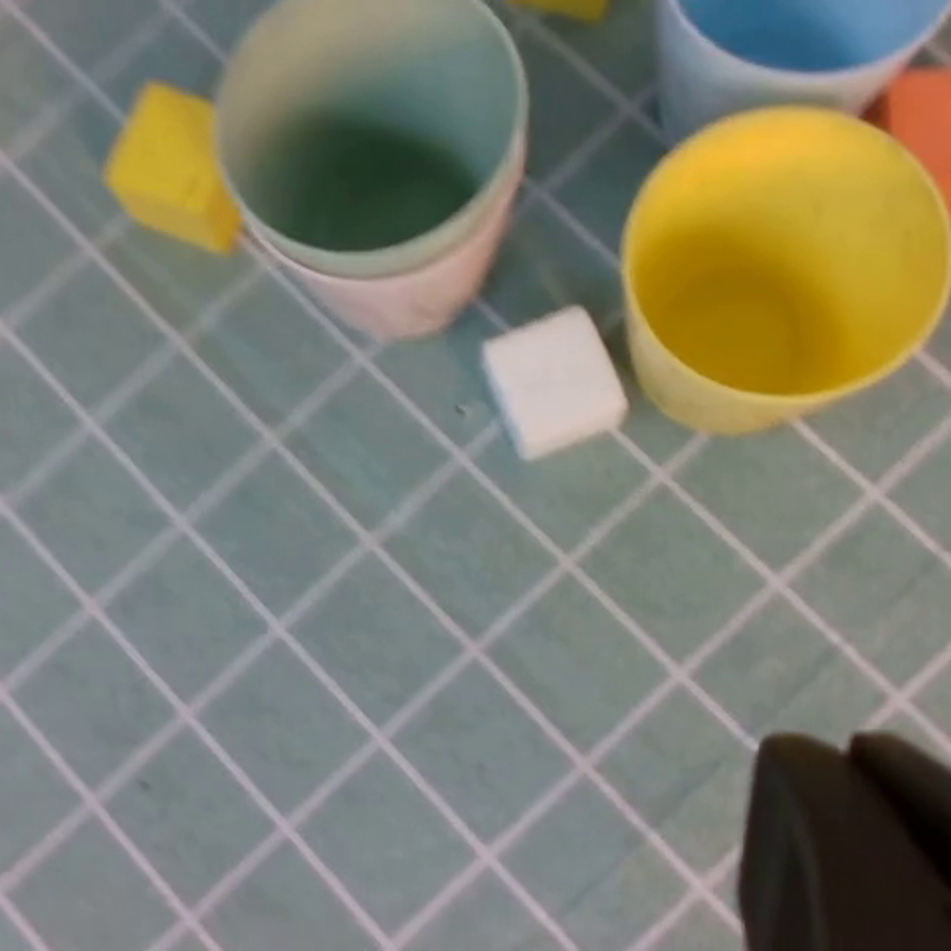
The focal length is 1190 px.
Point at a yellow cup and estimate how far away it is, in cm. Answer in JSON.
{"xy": [787, 242], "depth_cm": 36.3}
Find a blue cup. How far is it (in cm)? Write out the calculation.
Location: (751, 74)
Edge pixels: (660, 70), (898, 70)
Size in the image = 898 − 660 = 238 px
Real size ≈ 6.9 cm
Depth = focal length × real size / size in the image = 1190 × 6.9 / 238 = 34.5 cm
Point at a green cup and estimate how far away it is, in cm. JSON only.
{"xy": [373, 113], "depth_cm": 35.6}
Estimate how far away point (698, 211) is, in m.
0.350
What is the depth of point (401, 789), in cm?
38.0
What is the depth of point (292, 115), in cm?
33.5
